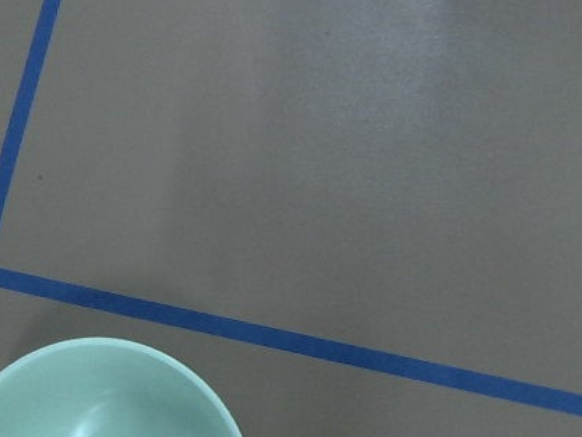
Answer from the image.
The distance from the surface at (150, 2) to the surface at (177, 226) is 0.12 m.
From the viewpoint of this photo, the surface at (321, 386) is 0.31 m away.
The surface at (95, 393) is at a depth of 0.31 m.
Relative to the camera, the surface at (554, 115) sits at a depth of 0.33 m.
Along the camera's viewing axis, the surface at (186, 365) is 0.32 m out.
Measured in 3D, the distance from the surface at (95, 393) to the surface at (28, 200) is 0.11 m.
